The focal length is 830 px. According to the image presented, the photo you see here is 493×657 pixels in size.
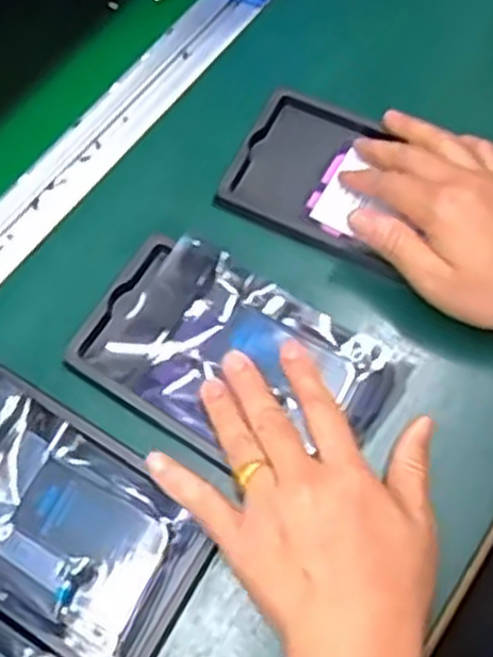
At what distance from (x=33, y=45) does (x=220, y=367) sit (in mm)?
271

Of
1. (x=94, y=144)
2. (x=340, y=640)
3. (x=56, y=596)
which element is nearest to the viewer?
(x=340, y=640)

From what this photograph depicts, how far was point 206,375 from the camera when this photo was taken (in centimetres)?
46.3

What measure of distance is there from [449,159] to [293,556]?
0.749 ft

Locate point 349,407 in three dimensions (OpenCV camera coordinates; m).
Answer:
(0.055, 0.039, 0.455)

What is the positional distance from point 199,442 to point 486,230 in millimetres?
184

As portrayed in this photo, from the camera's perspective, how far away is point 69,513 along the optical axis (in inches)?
17.34

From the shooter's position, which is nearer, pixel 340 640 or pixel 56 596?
pixel 340 640

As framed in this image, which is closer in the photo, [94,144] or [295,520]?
[295,520]

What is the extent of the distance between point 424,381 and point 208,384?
0.119m

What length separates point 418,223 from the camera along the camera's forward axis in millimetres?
446

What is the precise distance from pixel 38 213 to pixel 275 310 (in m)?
0.167

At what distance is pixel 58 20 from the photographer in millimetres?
554

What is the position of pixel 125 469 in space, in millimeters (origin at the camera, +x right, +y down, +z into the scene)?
(-63, 70, 450)

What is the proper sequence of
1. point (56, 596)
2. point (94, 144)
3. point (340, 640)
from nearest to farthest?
point (340, 640)
point (56, 596)
point (94, 144)

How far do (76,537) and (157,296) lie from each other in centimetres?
13.0

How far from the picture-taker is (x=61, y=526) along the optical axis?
0.438 metres

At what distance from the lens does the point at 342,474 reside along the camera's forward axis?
403mm

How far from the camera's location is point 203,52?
1.825ft

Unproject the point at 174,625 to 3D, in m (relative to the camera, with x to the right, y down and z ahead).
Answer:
(-0.035, 0.139, 0.429)

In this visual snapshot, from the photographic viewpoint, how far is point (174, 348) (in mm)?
470

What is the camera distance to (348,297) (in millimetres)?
523
